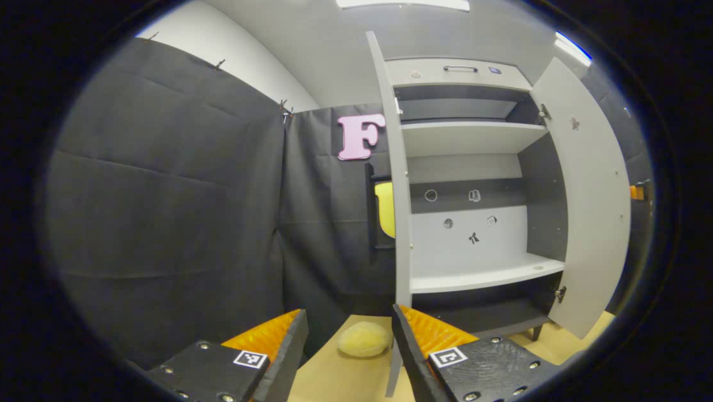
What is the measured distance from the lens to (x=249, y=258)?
84.0 centimetres

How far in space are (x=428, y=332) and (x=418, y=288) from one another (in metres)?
0.394

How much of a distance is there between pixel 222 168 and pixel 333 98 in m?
2.682

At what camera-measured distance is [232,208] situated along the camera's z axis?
2.645ft

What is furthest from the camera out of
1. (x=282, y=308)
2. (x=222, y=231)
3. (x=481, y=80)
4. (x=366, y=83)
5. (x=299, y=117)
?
(x=366, y=83)

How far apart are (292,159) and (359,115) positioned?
0.537 m

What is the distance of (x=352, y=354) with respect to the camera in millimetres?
531

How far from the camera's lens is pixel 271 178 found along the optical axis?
1.086m

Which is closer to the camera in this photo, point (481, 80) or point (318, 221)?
point (481, 80)

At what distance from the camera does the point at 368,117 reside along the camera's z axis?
3.886 ft

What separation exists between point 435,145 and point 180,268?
104.3 centimetres

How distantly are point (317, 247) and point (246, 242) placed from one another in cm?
37.5

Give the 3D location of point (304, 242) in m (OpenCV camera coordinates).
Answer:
(-0.279, 0.253, 1.058)

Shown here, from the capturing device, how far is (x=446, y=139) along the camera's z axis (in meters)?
0.562

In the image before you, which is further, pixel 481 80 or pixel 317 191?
pixel 317 191

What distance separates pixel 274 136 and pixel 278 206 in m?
0.509

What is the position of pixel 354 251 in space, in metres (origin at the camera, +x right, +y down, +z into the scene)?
(-0.008, 0.296, 1.018)

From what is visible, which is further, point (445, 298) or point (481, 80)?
point (445, 298)

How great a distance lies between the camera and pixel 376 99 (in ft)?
9.376

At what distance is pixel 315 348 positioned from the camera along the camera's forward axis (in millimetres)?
986

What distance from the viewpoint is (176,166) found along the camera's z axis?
1.787 ft

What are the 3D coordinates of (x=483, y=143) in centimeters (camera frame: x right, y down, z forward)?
(42.9, -22.2, 56.6)

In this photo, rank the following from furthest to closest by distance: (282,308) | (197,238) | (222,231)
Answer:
(282,308)
(222,231)
(197,238)
